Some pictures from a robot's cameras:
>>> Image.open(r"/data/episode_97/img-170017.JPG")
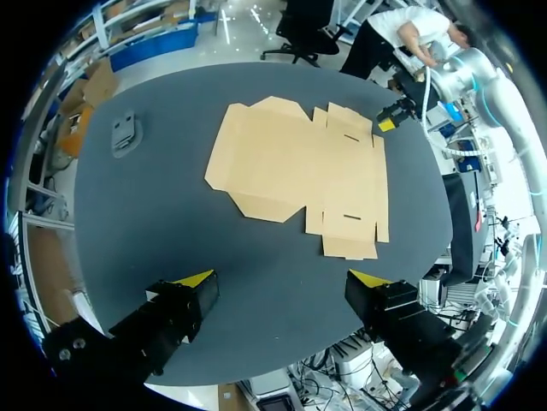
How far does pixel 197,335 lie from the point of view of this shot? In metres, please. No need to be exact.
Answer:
Close to 0.23 m.
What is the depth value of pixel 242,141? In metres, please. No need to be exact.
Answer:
About 0.31 m from the camera.
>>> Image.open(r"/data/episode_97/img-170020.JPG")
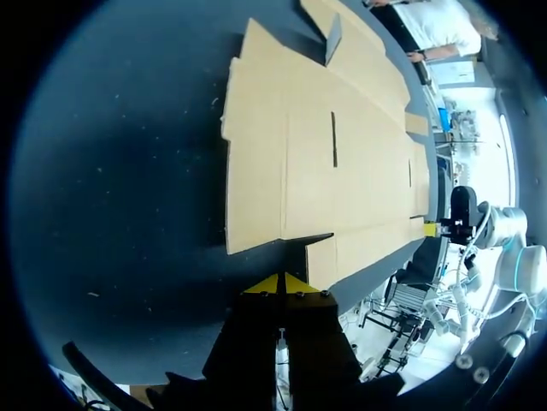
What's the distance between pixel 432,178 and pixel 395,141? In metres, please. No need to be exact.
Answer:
roughly 0.34 m
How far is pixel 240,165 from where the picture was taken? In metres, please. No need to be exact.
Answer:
Close to 0.07 m.
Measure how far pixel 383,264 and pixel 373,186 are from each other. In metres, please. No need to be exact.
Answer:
It's about 0.10 m.
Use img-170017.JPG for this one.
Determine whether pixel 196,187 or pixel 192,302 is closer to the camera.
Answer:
Pixel 192,302 sits closer.
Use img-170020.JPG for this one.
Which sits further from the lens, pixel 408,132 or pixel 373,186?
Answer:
I think pixel 408,132.
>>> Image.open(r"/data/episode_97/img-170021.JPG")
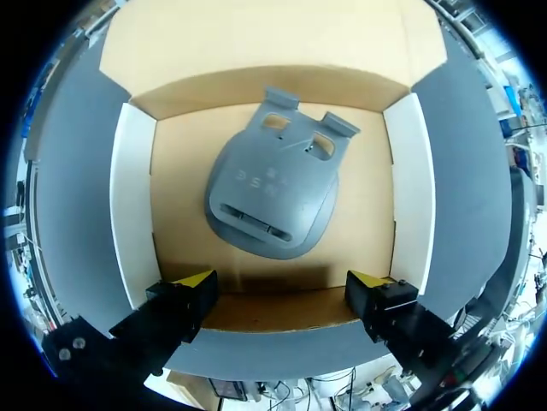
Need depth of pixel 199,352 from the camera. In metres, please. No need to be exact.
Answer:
The depth is 0.12 m.
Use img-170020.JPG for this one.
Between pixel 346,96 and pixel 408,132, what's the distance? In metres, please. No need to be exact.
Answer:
~0.19 m
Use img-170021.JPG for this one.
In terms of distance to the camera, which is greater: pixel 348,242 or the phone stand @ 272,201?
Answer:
Pixel 348,242 is the more distant one.
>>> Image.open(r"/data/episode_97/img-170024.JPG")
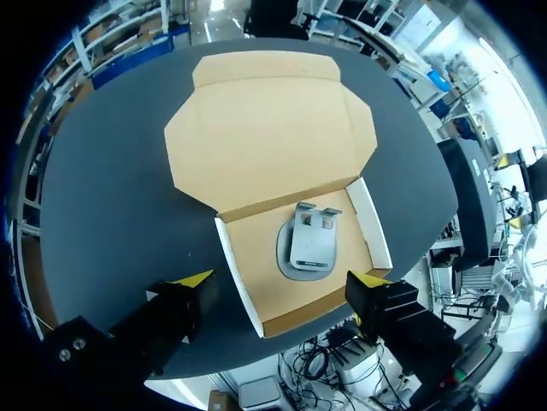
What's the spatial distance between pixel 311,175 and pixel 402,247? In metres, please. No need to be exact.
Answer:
Close to 0.23 m.
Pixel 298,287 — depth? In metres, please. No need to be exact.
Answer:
It's roughly 0.22 m from the lens.
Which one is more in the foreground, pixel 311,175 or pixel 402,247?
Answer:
That's pixel 311,175.
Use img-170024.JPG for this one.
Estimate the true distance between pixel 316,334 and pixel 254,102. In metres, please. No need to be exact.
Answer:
They're about 0.31 m apart.
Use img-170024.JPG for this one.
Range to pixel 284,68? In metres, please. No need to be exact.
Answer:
That's 0.17 m.
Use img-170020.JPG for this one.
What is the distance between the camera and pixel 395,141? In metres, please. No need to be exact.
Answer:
The depth is 0.19 m.
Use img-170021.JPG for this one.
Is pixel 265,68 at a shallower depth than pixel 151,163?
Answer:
yes
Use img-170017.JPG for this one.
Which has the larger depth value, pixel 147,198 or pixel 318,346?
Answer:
It would be pixel 318,346.
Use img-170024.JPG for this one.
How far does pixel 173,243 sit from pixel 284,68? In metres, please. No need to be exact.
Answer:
I'd say 0.26 m.
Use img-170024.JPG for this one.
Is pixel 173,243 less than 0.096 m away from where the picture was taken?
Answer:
no
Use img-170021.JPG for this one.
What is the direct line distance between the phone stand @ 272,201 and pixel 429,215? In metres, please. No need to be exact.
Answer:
About 0.10 m.
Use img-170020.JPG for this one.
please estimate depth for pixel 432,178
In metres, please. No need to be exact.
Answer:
About 0.38 m.
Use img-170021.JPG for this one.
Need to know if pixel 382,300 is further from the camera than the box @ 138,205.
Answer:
no
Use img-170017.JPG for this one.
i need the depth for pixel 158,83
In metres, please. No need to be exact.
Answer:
Around 0.28 m.
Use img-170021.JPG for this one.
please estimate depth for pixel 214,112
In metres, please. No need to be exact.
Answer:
Roughly 0.11 m from the viewpoint.
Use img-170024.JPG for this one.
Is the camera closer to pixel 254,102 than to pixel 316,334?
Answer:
yes
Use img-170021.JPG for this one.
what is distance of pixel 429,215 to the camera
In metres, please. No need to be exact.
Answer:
Around 0.09 m.
